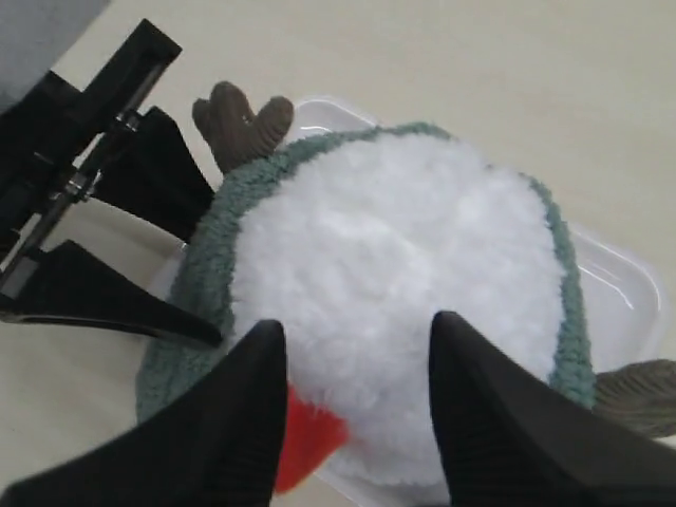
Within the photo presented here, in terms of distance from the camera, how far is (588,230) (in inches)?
12.24

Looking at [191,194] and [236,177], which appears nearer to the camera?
[236,177]

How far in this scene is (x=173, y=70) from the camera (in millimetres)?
363

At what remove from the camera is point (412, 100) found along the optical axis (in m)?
0.346

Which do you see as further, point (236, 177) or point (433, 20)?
point (433, 20)

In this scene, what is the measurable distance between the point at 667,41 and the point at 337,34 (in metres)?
0.219

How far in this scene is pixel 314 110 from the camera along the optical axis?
0.345 m

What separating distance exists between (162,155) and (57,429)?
0.186m

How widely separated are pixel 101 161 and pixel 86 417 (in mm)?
178

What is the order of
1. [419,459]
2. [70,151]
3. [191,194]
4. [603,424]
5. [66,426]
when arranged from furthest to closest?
[66,426]
[191,194]
[70,151]
[419,459]
[603,424]

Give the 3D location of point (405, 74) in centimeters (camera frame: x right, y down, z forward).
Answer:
(4.6, -10.6, 35.2)

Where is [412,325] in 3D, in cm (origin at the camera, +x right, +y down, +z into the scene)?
(1.9, 2.4, 13.2)

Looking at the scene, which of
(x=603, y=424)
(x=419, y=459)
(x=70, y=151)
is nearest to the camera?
(x=603, y=424)

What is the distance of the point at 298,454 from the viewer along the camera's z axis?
14.3 centimetres

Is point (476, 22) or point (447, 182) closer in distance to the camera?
point (447, 182)

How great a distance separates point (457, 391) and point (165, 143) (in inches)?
6.61

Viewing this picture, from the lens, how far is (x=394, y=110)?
344mm

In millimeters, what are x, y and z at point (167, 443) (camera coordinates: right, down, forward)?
(-21, 27, 66)

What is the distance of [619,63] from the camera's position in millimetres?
345

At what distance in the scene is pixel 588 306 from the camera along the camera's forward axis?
0.301 meters

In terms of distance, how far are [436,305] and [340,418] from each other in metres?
0.040

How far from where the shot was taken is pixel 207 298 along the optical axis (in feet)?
0.607

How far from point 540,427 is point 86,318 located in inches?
5.89
